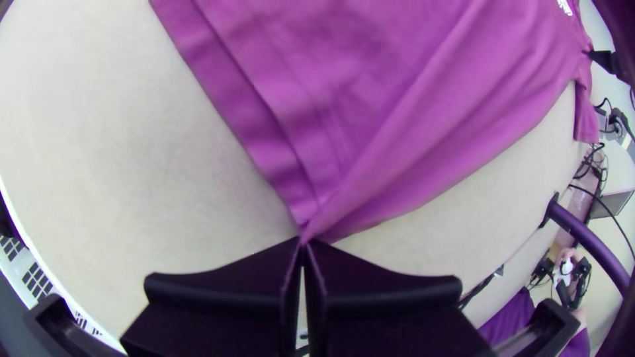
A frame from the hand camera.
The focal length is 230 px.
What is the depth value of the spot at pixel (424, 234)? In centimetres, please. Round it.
Looks like 14 cm.
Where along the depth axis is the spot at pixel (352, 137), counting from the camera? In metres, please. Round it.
Somewhere near 0.10 m.
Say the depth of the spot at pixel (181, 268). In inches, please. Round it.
That's 5 in.
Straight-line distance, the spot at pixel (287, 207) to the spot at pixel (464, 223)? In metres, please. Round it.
0.14 m
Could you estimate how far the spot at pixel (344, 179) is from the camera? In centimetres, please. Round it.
Somewhere near 11 cm.
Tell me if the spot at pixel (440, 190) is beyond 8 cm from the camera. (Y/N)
Y
